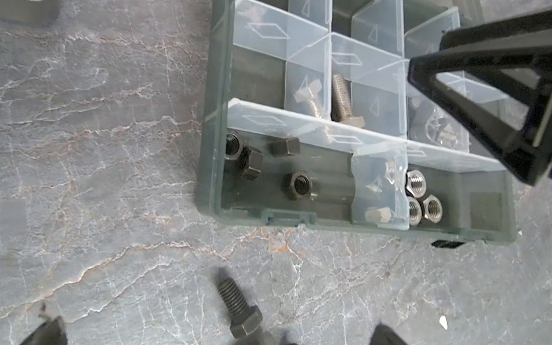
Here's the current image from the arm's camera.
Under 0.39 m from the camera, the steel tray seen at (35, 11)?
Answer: yes
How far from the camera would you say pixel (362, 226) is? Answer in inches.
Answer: It's 10.2 in away.
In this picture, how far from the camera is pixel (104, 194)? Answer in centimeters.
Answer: 19.9 cm or so.
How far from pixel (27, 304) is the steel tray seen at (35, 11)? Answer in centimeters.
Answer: The distance is about 15.8 cm.
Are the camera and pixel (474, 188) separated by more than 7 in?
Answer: yes
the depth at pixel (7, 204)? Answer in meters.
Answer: Maybe 0.168 m.
